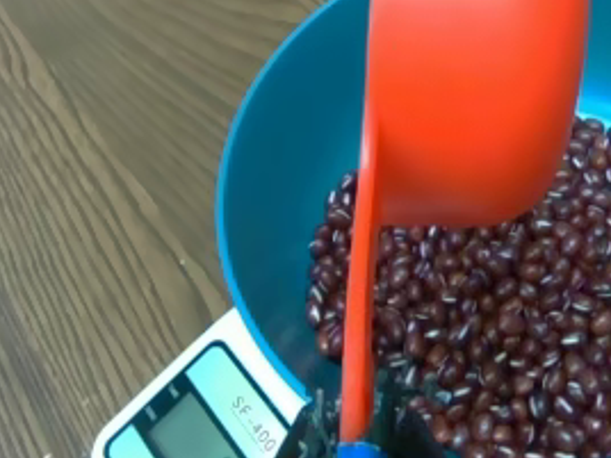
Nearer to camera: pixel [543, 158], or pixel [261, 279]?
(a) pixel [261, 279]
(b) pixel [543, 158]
b
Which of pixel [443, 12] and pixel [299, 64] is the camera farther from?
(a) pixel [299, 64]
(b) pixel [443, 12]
a
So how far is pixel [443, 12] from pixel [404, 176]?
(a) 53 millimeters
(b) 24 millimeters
b
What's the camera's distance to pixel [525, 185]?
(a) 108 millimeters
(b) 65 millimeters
a
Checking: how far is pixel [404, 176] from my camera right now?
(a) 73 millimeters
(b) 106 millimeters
b
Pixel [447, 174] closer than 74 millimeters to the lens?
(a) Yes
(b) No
b
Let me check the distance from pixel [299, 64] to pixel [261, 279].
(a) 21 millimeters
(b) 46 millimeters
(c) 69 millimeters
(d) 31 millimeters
c
